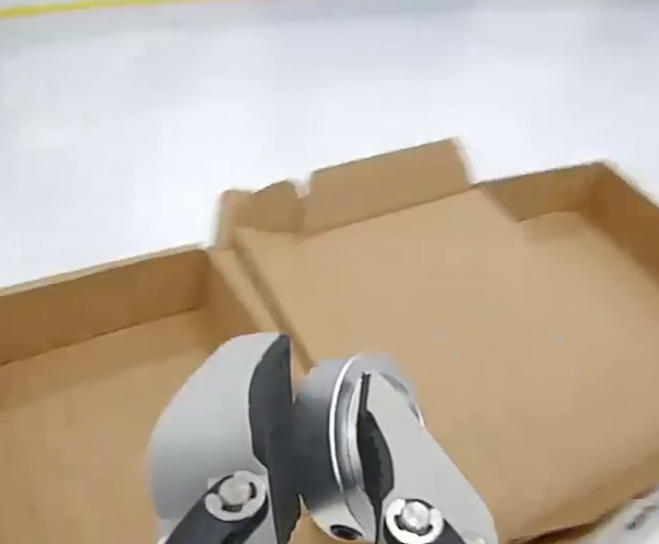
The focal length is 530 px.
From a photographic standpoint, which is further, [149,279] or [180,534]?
[149,279]

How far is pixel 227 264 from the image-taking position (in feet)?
1.356

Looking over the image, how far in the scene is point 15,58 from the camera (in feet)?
6.774

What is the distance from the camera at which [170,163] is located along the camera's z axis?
1.774 metres

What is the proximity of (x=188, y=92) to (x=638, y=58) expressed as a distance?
2.579 m

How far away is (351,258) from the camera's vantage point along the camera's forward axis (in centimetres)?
46.8

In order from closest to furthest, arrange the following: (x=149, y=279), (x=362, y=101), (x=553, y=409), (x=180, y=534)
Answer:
(x=180, y=534)
(x=553, y=409)
(x=149, y=279)
(x=362, y=101)

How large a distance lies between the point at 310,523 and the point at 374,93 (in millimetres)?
2232

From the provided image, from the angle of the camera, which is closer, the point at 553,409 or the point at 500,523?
the point at 500,523

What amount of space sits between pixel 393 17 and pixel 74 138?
1876 mm

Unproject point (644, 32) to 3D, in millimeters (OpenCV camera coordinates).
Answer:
(1971, -1493, 3556)

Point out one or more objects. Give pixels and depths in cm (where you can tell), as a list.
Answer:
- silvery metal ring (348, 446)
- open cardboard box (4, 411): 35.7 cm

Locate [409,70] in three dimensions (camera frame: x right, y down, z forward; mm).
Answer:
(359, -888, 2571)

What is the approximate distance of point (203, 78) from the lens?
220.1 cm

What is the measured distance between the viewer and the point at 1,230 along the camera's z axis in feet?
4.717

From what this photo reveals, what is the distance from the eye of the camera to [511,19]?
3267 mm

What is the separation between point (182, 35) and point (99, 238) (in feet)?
4.267

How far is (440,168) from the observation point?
533 millimetres
